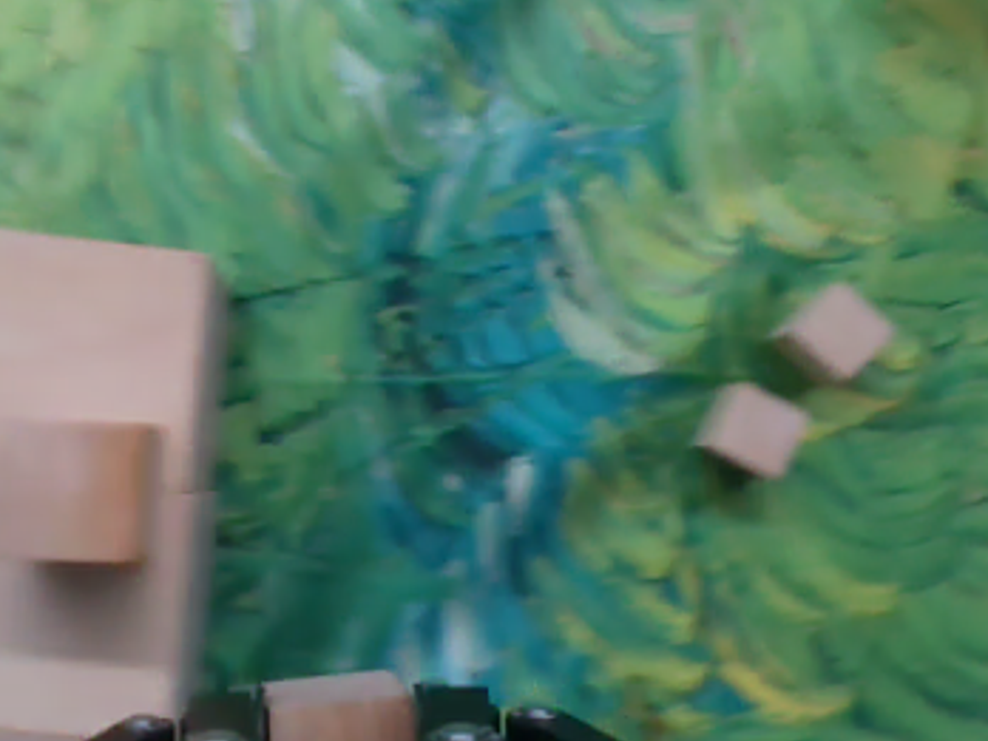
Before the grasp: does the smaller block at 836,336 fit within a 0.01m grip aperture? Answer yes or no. No
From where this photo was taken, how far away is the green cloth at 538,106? 37.5cm
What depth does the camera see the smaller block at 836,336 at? 35.2cm
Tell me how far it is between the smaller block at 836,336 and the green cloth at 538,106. 10.6cm
